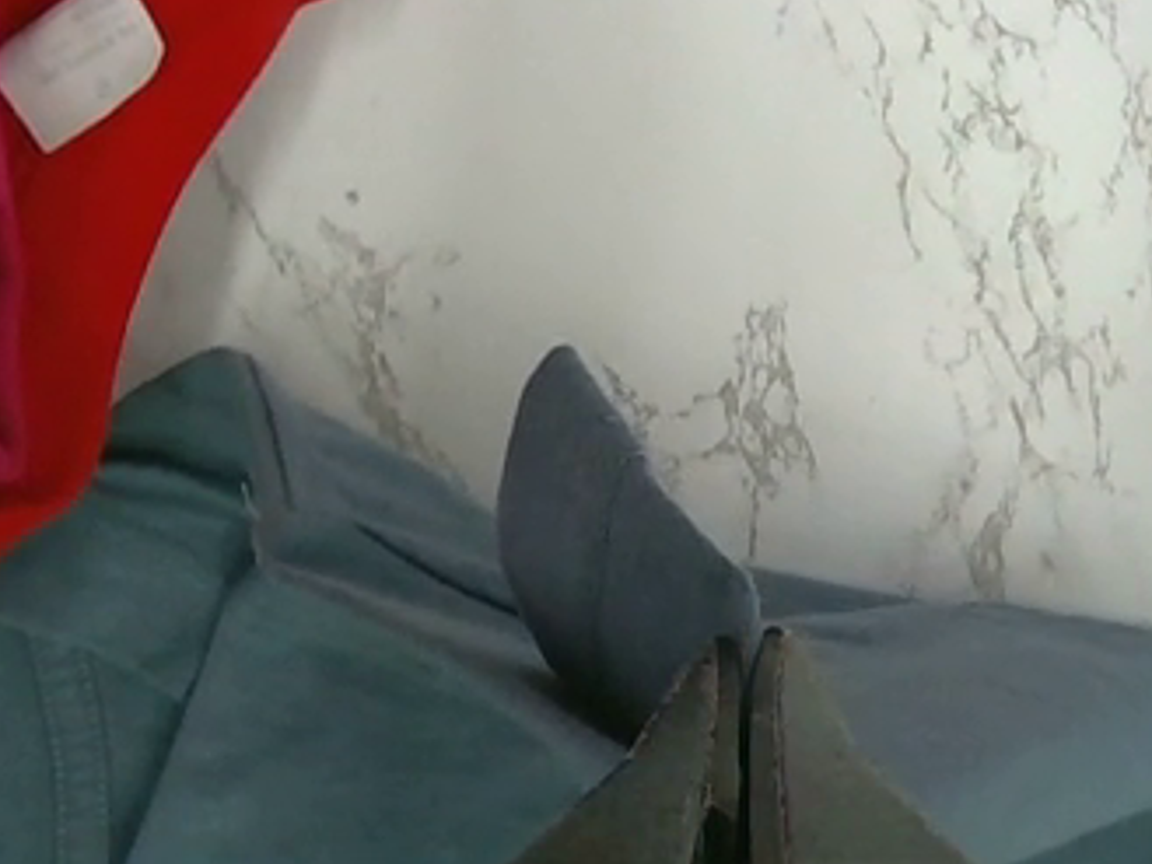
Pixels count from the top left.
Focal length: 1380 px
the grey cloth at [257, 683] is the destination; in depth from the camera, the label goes farther
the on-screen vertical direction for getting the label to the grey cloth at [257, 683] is down
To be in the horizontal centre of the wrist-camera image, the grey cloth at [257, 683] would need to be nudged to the right.
